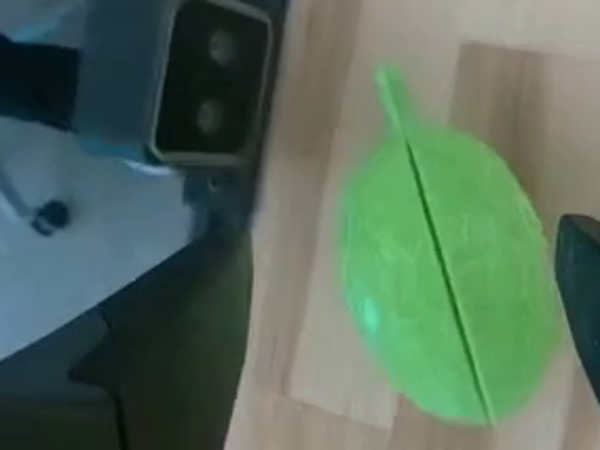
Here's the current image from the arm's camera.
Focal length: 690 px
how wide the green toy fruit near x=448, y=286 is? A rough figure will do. 46 millimeters
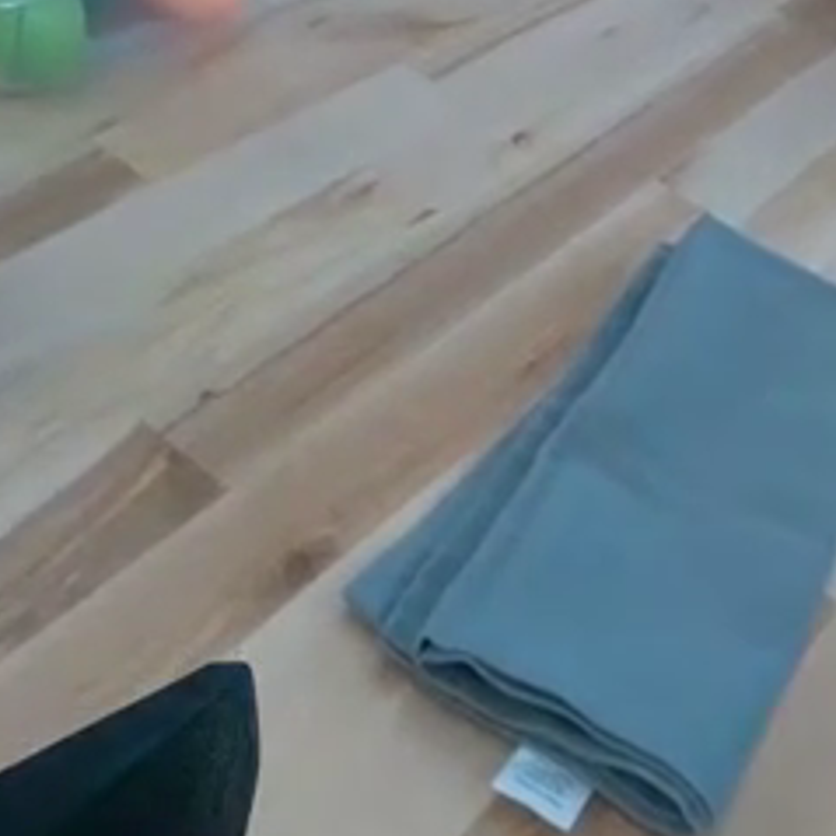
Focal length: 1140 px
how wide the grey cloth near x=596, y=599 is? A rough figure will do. 122 millimeters
